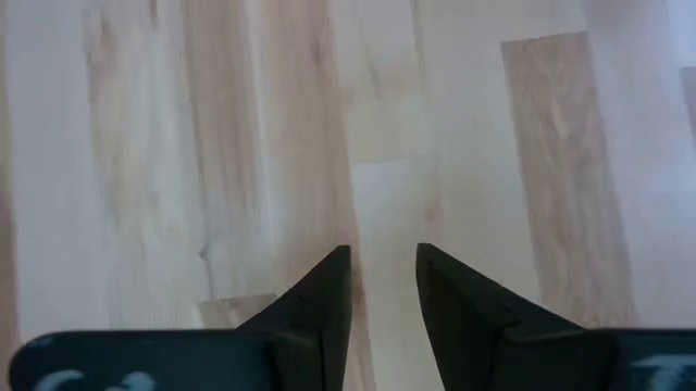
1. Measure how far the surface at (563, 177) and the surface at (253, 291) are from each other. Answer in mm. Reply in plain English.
Between the surface at (563, 177) and the surface at (253, 291), the distance is 166 millimetres.
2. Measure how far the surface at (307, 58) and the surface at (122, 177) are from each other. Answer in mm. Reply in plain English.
Between the surface at (307, 58) and the surface at (122, 177), the distance is 114 millimetres.
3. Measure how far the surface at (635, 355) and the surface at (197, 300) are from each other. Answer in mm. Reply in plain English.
Between the surface at (635, 355) and the surface at (197, 300), the distance is 179 millimetres.
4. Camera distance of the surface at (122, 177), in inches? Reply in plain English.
Measured from the camera, the surface at (122, 177) is 7.1 inches away.
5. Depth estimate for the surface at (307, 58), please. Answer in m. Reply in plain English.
Looking through the camera, the surface at (307, 58) is about 0.184 metres away.
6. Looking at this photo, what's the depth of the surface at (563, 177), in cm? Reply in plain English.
From where the picture was taken, the surface at (563, 177) is about 17.7 centimetres away.
